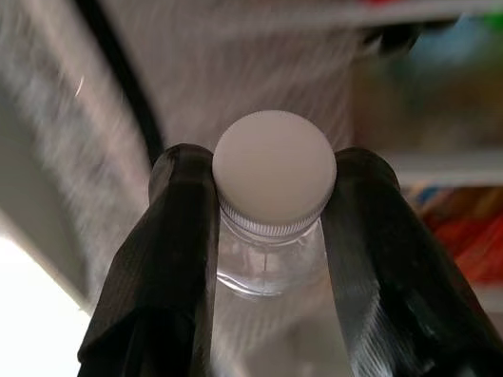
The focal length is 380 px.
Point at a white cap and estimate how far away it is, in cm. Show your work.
Location: (273, 159)
Endpoints: (244, 228), (300, 116)
Size in pixels = sqrt((300 - 244)^2 + (228 - 116)^2) = 125 px
True size ≈ 2.9 cm
Distance = focal length * true size / size in pixels = 380 * 2.9 / 125 = 8.8 cm
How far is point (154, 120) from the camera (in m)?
0.17
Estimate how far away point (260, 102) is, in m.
0.22
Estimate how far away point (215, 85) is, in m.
0.20
